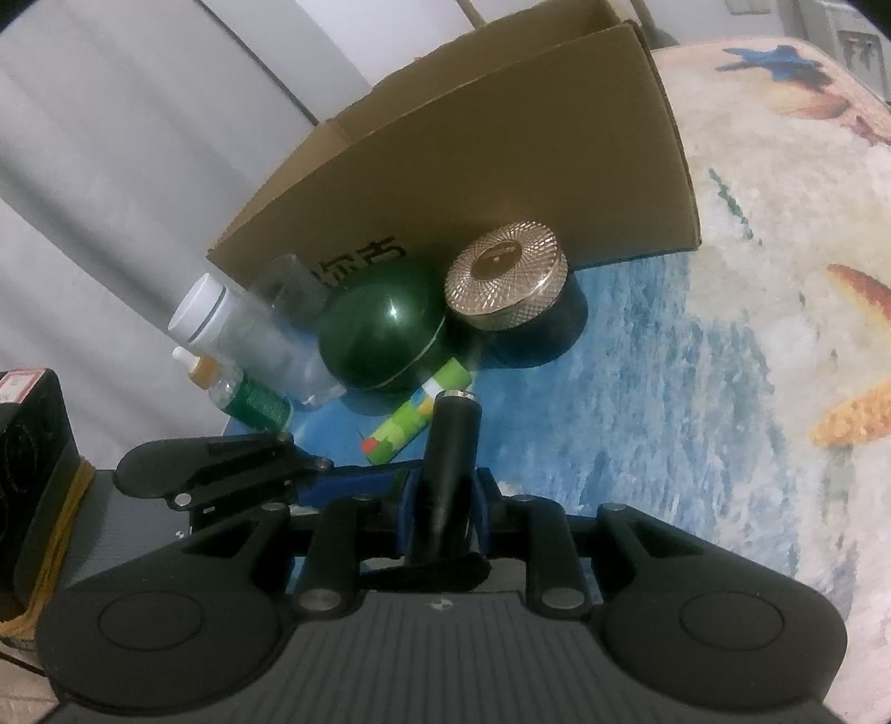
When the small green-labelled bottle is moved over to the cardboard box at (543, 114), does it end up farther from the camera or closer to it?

Closer

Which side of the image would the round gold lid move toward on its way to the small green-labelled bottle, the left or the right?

Left

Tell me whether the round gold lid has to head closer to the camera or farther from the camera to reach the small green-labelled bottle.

Farther

